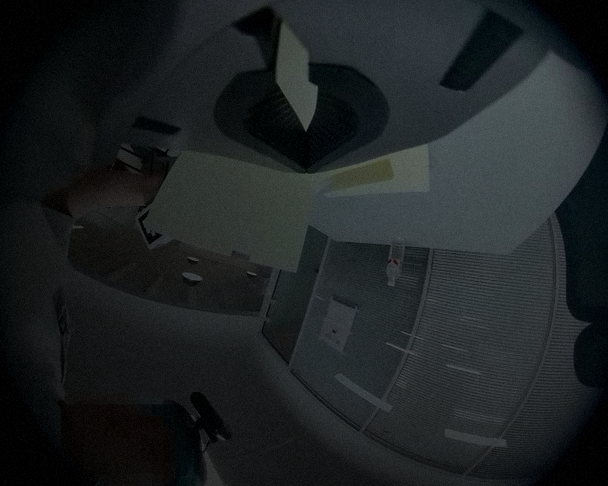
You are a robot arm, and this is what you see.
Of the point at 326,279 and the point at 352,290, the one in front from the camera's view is the point at 352,290.
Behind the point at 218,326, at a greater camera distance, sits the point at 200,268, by 2.7 m.
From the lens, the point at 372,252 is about 1.3 m away.
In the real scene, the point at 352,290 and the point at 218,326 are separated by 2.1 m, point to point.
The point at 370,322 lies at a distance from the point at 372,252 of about 0.6 m.
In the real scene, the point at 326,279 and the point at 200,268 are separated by 5.1 m, point to point.
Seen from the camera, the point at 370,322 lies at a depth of 1.1 m.
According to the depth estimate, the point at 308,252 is 2.3 m from the camera.
